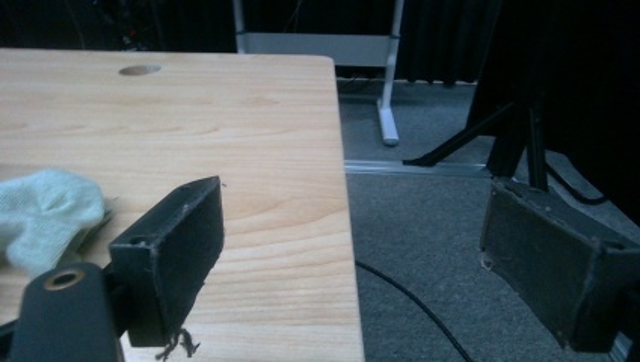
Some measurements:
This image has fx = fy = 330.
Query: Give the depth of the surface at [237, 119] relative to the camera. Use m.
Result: 0.307m.
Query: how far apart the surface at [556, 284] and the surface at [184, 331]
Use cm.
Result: 13.2cm.
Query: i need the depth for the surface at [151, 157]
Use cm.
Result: 24.9cm.
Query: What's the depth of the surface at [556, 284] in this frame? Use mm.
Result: 68mm.
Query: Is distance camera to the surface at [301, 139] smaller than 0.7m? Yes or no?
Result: Yes.
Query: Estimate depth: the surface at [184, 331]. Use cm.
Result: 13.6cm.
